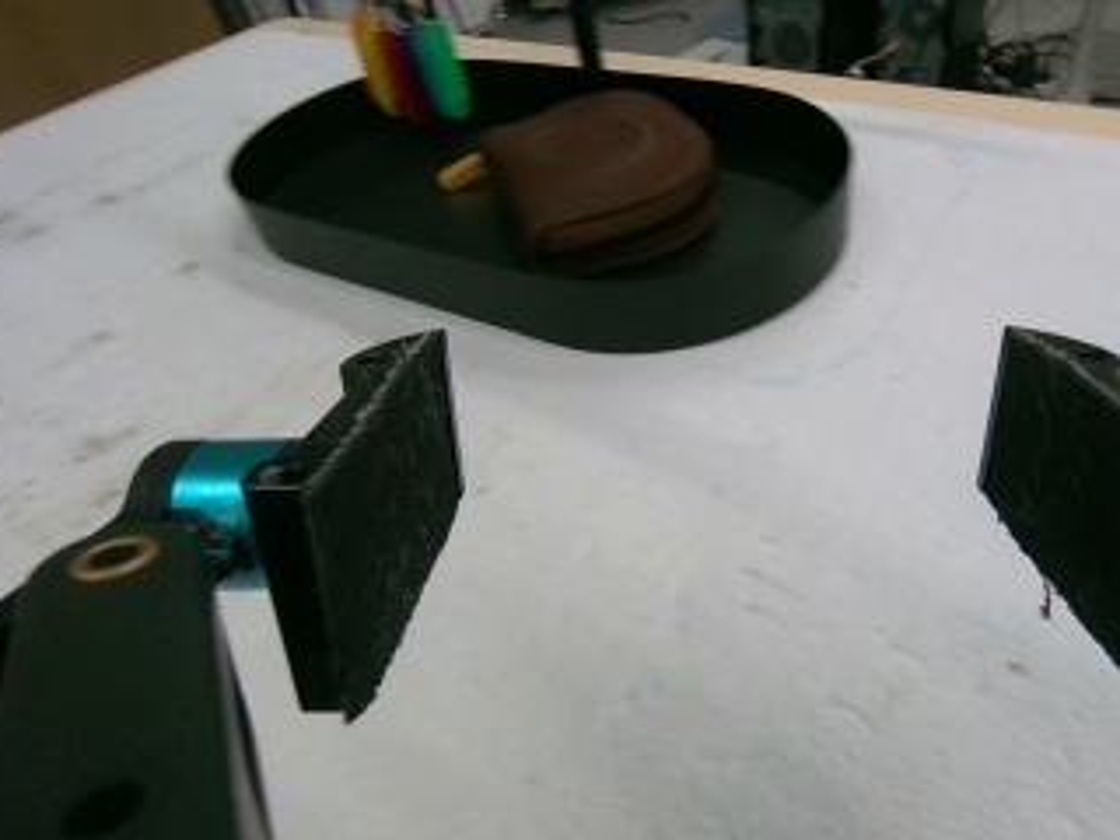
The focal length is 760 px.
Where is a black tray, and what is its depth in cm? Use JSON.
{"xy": [348, 208], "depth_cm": 36.7}
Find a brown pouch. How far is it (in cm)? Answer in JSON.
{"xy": [603, 166], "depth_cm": 29.9}
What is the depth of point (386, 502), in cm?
8.6
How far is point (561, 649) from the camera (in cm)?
18.5
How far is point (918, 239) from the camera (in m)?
0.289
